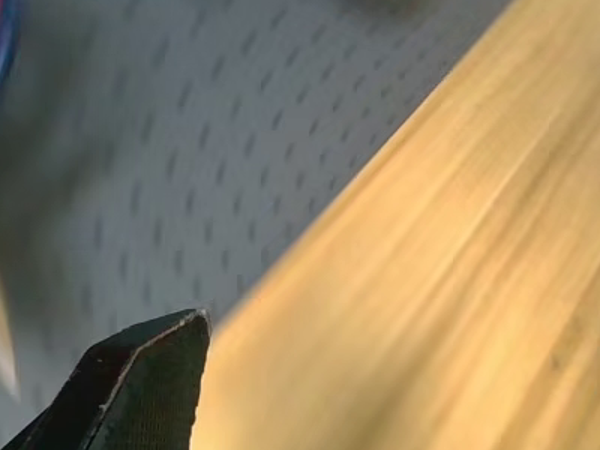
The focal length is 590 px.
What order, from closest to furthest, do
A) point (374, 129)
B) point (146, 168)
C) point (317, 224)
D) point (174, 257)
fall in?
point (146, 168)
point (174, 257)
point (317, 224)
point (374, 129)

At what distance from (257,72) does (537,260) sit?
0.636 ft

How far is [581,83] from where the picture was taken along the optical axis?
0.43 m

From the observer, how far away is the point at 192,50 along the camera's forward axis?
303 mm

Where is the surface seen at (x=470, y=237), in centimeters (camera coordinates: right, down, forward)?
(10.5, 0.8, 36.1)

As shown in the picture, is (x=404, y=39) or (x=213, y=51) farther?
(x=404, y=39)

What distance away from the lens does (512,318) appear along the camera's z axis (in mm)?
315

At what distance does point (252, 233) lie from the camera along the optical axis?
0.40 m

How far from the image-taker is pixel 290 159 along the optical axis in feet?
1.32

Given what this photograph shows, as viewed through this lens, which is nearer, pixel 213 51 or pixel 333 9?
pixel 213 51

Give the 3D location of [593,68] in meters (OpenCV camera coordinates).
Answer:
(0.220, -0.118, 0.436)

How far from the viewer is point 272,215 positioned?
0.41 meters

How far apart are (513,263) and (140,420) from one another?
0.30 metres

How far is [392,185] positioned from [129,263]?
18.1 centimetres

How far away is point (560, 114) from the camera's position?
41.2 cm

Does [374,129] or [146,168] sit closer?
[146,168]

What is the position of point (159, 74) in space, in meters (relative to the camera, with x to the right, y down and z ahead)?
(-0.066, -0.071, 0.294)

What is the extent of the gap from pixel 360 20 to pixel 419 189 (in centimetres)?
11.9

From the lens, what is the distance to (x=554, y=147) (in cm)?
39.3

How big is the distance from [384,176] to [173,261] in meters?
0.16

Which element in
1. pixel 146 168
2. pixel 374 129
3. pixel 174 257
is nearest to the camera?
pixel 146 168

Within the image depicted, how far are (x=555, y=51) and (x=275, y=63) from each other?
241 mm

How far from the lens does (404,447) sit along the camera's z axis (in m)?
0.28
